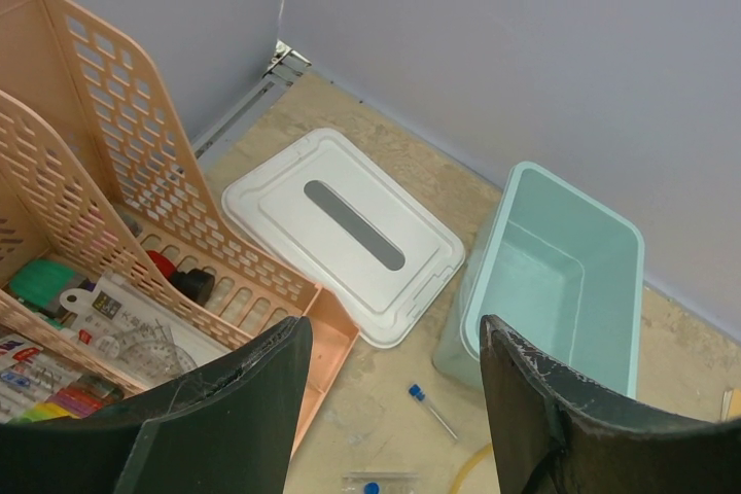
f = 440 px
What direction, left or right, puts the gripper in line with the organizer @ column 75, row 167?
Left.
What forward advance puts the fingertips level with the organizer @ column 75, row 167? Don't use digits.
Fourteen centimetres.
